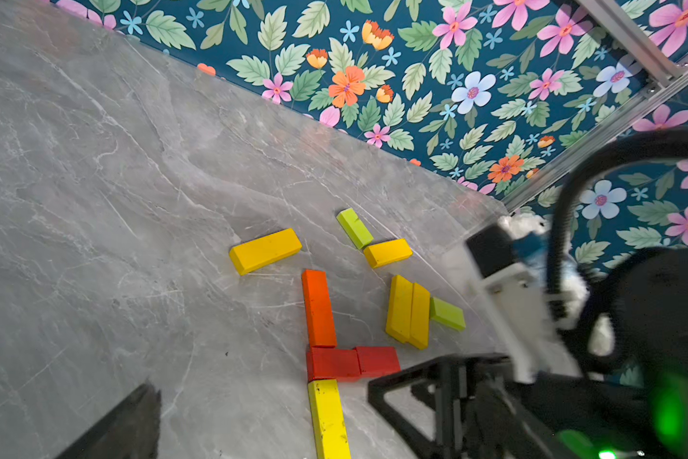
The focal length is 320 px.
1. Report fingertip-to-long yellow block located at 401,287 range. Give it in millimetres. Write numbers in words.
three hundred ninety-eight millimetres
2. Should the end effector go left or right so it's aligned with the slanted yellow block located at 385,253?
right
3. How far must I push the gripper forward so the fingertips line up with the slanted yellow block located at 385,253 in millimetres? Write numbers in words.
three hundred fifty-nine millimetres
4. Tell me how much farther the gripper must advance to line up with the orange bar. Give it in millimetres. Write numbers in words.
two hundred fourteen millimetres
